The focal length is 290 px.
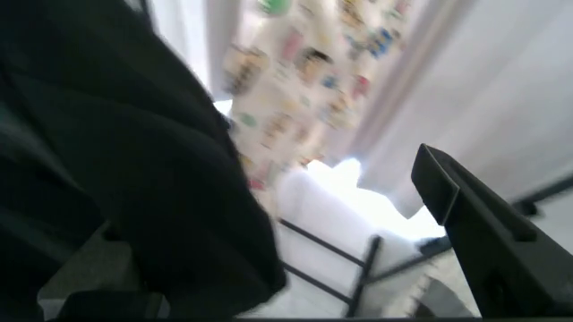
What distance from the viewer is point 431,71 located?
0.764m

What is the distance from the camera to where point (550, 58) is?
573mm

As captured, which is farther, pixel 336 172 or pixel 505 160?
pixel 336 172

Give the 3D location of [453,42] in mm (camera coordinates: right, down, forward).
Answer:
(403, -286, 679)

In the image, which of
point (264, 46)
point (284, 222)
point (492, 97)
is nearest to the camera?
point (264, 46)

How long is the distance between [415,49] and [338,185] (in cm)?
62.2

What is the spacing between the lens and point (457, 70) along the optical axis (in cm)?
71.7

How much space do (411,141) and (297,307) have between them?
2.245ft

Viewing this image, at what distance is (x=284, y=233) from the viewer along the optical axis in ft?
3.636

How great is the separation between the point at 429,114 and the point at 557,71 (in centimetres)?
30.9

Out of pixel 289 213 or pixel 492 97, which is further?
pixel 289 213

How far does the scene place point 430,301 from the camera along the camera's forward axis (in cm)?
90.1

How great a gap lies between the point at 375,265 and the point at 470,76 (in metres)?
0.718

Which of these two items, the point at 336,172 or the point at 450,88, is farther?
the point at 336,172

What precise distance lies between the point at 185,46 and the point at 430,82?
0.874 meters

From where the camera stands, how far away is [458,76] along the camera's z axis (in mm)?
725

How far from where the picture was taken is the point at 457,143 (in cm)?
87.0

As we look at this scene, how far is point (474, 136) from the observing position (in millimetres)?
819

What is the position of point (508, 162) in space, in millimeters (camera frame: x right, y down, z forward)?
(634, 0, 803)

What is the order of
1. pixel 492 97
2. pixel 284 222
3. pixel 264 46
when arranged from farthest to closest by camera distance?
1. pixel 284 222
2. pixel 492 97
3. pixel 264 46

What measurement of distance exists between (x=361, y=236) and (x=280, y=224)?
0.323 meters

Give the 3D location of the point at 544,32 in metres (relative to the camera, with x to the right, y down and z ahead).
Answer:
(0.507, -0.253, 0.552)

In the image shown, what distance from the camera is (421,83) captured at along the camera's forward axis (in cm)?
80.7
